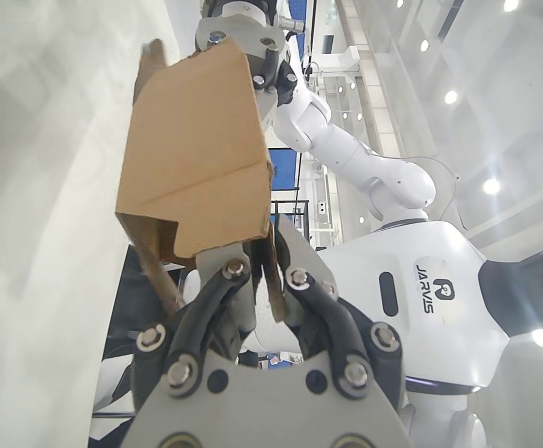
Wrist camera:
(1) between the point at [388, 169] and the point at [163, 164] which is further from camera
A. the point at [163, 164]
B. the point at [388, 169]
Solution: B.
(2) camera to the carton at pixel [193, 152] distance pls
A. 10cm
B. 3cm
C. 20cm
D. 5cm
Solution: A.
(3) How much greater is the camera distance to the point at [326, 47] than to the point at [345, 272]?
A. 538cm
B. 1417cm
C. 874cm
Solution: A.
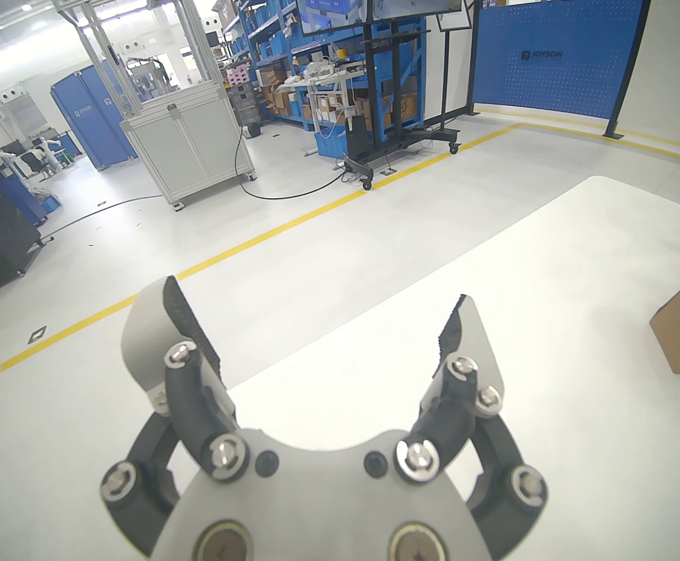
(4) between the point at [541, 167] and the point at [476, 73] which is further from camera
A. the point at [541, 167]
B. the point at [476, 73]
Solution: B.
(5) camera to the point at [132, 133] distance pls
A. 396cm
B. 756cm
C. 1444cm
D. 208cm
Solution: D.
(6) How much greater is the camera distance to the point at [461, 135] than to the point at [249, 483]?
A. 158cm
B. 262cm
C. 432cm
Solution: B.
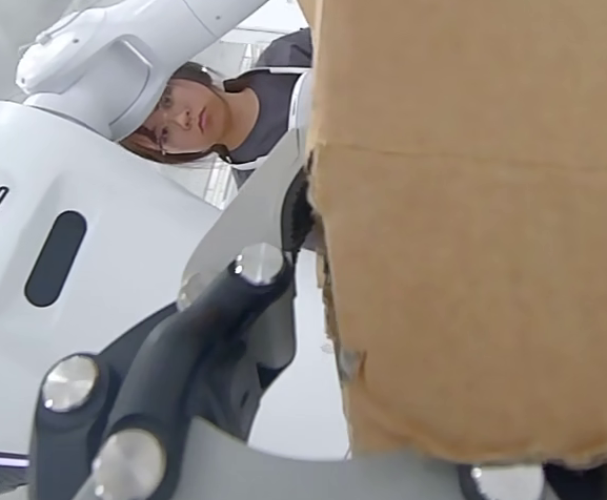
(7) between the point at [32, 245] and the carton at pixel [559, 181] which is further from camera
A. the point at [32, 245]
B. the carton at pixel [559, 181]
Solution: A.
(8) camera to the point at [68, 261] distance pls
A. 9cm
B. 19cm
C. 38cm
Solution: C.
(9) How much greater is the camera distance to the point at [268, 184] than to the point at [525, 199]?
A. 6cm
B. 4cm
Solution: B.
